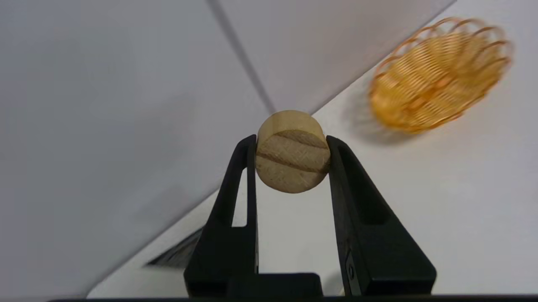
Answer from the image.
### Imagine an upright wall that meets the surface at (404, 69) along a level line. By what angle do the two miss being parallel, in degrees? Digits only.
55

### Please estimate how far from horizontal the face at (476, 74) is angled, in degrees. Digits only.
28

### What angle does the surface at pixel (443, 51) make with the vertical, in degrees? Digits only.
66

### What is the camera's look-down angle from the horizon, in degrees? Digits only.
60

